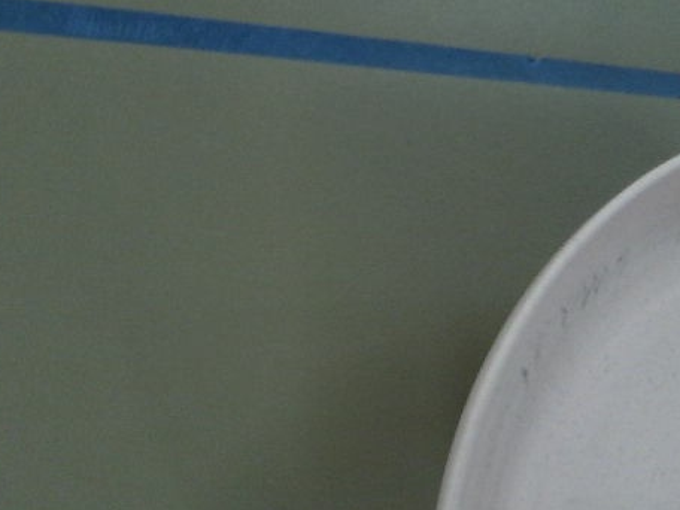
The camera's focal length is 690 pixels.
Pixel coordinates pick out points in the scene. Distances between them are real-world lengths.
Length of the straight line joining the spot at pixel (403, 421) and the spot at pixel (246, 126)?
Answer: Approximately 0.098 m
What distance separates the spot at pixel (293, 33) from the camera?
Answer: Approximately 0.208 m
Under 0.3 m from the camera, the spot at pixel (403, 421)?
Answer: Yes
